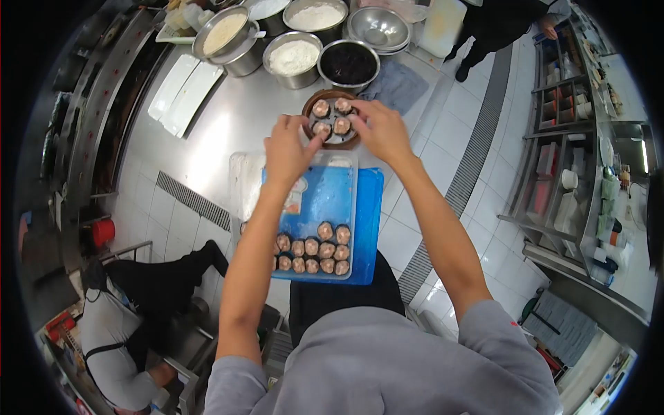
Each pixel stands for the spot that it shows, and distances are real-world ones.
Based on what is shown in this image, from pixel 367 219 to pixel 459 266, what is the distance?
26.3 cm

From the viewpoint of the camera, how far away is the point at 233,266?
30.6 cm

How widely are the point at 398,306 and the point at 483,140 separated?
1.490m

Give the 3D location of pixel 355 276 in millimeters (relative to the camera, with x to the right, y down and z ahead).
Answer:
(44, 144, 545)

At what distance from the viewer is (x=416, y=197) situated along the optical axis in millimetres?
342

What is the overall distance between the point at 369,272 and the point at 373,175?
0.247 meters

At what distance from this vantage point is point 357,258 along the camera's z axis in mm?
536

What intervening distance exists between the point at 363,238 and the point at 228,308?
35.1 centimetres

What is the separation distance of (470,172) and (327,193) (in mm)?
1317

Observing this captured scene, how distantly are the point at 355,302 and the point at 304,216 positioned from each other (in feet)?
0.875

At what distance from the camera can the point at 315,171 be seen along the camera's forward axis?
48.8cm

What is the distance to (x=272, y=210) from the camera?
1.076 ft

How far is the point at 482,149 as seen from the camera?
130.3 cm

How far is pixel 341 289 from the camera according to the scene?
23.60 inches

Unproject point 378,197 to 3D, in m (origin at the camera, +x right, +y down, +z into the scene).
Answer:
(0.094, -0.059, 0.503)

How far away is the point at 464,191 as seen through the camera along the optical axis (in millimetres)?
1324

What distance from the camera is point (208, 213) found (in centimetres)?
129.8

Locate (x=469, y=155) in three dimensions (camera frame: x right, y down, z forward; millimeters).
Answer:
(965, -491, 1294)
